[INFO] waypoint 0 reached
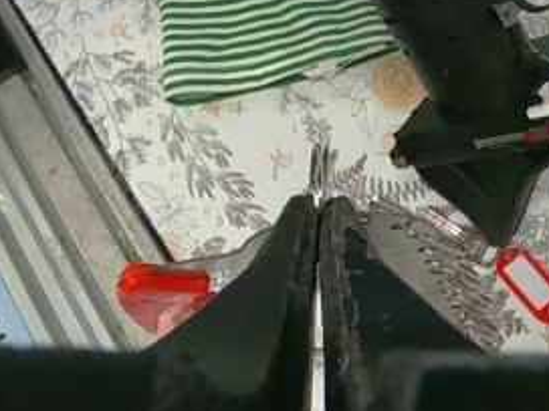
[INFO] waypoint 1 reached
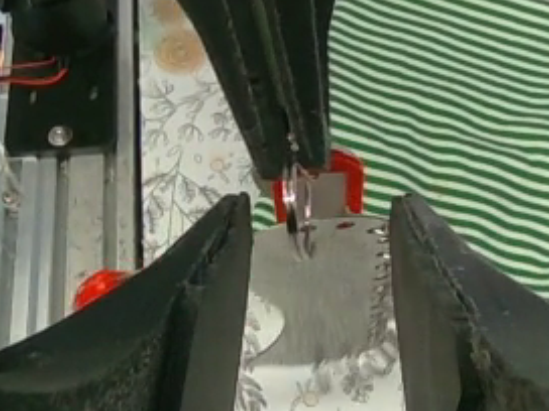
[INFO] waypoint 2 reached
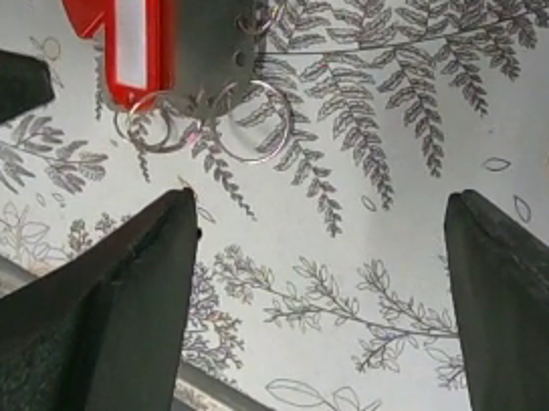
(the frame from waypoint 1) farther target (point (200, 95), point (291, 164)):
point (200, 95)
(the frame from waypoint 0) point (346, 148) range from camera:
0.494 meters
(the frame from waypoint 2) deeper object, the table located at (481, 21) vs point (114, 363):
the table located at (481, 21)
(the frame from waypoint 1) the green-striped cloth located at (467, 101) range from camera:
0.533 meters
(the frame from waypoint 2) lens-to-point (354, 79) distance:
0.207 meters
